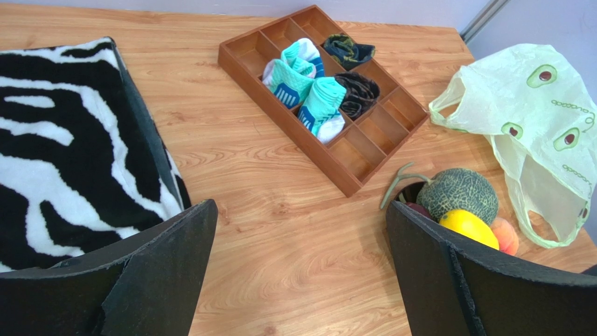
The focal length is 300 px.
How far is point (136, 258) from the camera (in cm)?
7.9
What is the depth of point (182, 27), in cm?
57.1
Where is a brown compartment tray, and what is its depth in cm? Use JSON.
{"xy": [384, 120], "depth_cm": 59.5}
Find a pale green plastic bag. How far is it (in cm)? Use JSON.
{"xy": [519, 91], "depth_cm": 68.7}
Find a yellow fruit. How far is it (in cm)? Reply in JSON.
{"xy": [459, 220], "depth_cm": 39.3}
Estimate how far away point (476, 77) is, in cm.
65.5
